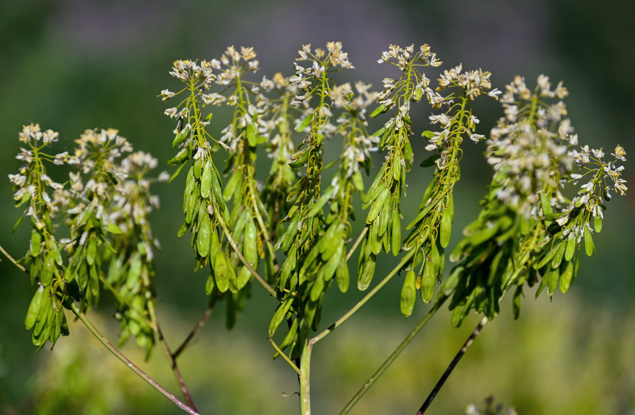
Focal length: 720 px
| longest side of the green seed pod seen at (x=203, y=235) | 1.5 cm |
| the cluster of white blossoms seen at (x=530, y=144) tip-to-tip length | 3.8 cm |
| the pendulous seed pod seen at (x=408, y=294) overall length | 1.5 cm |
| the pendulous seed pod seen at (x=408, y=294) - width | 0.5 cm |
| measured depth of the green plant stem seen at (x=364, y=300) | 22.8 cm |
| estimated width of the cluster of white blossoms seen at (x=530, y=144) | 2.4 cm |
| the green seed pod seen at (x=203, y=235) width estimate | 0.4 cm |
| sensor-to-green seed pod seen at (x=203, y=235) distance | 23.1 cm |
